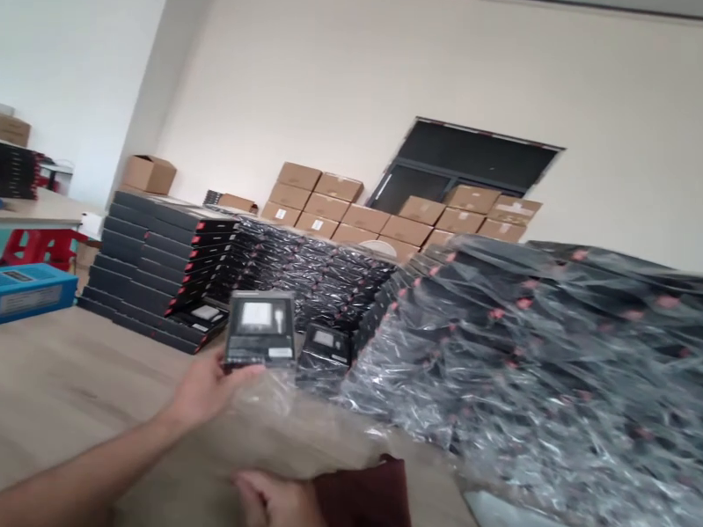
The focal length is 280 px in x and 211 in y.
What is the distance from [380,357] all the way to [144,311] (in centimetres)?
46.0

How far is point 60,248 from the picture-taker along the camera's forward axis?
177.7 cm

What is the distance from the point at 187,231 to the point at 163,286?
15.6cm

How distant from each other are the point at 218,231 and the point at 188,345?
304 mm

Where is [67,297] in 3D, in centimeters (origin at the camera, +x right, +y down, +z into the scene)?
(-60.1, 9.8, 48.9)

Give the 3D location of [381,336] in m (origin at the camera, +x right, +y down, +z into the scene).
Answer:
(0.046, 0.161, 0.486)

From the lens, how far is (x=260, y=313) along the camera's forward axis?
427mm

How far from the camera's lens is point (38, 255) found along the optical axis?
4.684 ft

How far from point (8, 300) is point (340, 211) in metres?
2.141

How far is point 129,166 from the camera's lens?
239.5 centimetres

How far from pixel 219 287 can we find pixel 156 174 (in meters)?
2.721

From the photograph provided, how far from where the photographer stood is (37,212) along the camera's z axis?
96.9cm

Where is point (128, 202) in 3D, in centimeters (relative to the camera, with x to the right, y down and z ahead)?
(-39.6, -14.5, 43.2)

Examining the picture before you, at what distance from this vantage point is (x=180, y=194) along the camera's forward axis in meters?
2.845

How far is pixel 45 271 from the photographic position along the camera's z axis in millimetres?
461

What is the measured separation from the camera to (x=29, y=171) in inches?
38.11

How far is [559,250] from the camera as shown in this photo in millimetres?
478
